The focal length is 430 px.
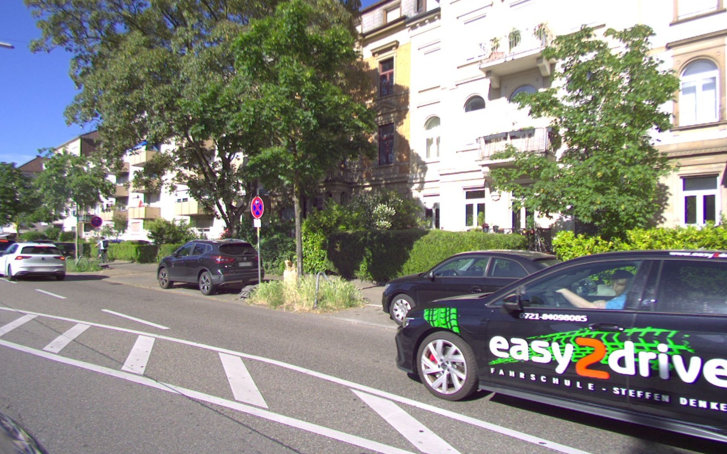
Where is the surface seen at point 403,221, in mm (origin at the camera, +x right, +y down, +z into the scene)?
(1903, -269, 20354)

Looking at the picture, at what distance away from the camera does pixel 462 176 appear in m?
19.2

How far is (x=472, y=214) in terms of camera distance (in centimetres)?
2090

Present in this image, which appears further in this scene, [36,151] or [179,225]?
[179,225]

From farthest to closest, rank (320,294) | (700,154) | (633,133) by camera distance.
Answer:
(700,154) > (633,133) > (320,294)

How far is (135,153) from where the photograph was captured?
18.9 metres

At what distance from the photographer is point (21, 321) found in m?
7.72

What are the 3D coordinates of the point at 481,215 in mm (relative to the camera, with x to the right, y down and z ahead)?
(5219, -522, 18842)

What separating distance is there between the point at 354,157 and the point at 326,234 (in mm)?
5826

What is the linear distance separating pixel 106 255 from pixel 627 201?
28023 mm

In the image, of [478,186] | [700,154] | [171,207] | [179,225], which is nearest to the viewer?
[700,154]

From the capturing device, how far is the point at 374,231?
14.9 metres

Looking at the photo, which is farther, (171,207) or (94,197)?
(171,207)

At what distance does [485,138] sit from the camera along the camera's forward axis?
55.7 feet

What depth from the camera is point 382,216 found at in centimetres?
1839

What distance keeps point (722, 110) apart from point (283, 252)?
16.6 m

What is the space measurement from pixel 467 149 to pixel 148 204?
3817 centimetres

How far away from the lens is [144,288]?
14825 mm

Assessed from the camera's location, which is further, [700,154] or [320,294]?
[700,154]

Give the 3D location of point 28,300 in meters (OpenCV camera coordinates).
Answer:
(-8.60, 1.84, 10.90)

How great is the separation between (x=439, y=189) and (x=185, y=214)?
78.5ft

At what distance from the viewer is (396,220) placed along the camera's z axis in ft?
67.5

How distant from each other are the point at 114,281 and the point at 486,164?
16028 mm
